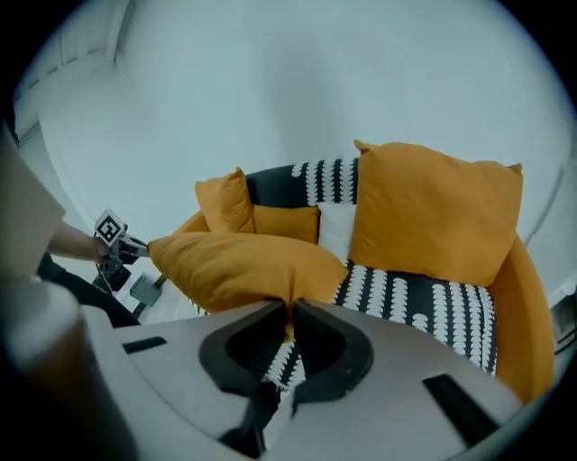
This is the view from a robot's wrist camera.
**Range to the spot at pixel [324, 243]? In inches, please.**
19.9

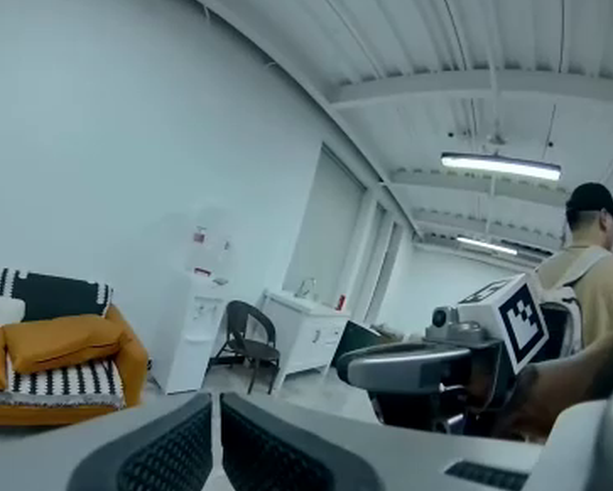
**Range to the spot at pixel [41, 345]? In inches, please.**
21.5

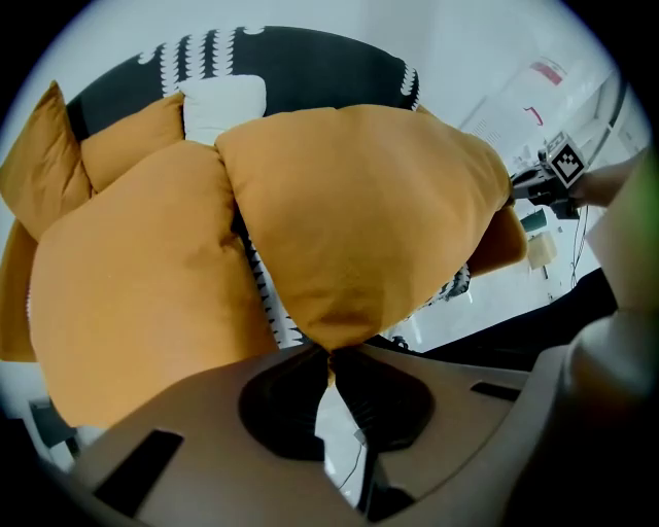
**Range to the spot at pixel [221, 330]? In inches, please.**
4.4

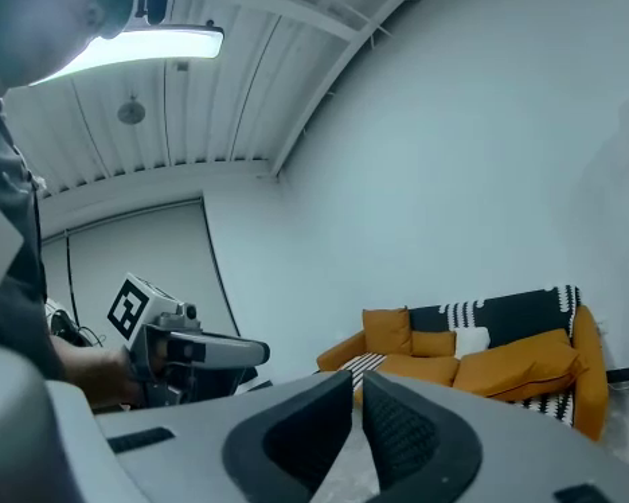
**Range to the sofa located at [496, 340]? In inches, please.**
30.0

